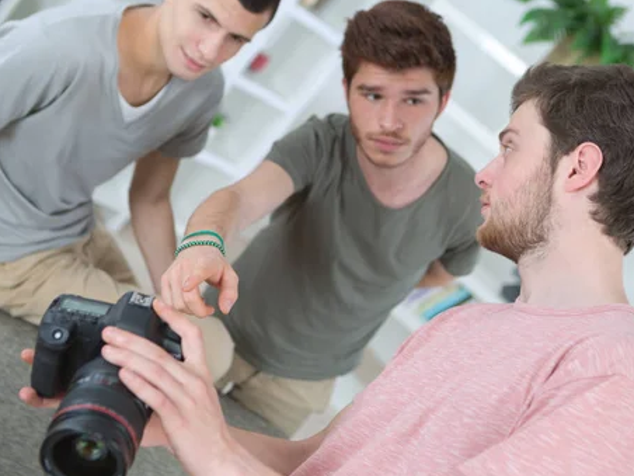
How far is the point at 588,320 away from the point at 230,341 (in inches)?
38.2

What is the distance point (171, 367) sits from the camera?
768 millimetres

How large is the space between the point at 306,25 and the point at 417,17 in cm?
169

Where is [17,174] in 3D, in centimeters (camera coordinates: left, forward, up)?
(59, 148, 12)

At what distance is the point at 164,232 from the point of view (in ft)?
6.08

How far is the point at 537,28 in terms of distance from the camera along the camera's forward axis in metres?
2.78

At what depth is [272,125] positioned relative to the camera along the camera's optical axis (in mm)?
3419

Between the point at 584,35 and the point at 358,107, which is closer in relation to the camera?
the point at 358,107

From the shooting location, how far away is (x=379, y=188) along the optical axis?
163 cm

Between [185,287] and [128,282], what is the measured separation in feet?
3.01

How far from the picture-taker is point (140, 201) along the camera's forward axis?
1.84 meters

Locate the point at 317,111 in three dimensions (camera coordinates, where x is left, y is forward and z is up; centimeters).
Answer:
(0, 360, 59)

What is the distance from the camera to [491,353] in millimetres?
861

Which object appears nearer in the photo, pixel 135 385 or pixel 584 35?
pixel 135 385

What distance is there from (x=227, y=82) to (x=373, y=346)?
53.5 inches

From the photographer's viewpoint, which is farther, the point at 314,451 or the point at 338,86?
the point at 338,86

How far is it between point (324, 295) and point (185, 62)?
59cm

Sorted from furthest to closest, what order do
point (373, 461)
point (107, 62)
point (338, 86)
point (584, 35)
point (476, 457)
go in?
point (338, 86)
point (584, 35)
point (107, 62)
point (373, 461)
point (476, 457)

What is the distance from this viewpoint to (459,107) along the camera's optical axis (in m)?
3.19

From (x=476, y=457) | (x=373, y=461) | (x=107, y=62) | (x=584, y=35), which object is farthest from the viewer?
(x=584, y=35)

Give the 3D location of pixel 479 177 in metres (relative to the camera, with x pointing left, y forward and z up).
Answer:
(-0.22, 1.04, 0.08)

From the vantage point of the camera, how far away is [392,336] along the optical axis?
137 inches

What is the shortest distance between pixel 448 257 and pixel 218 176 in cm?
191
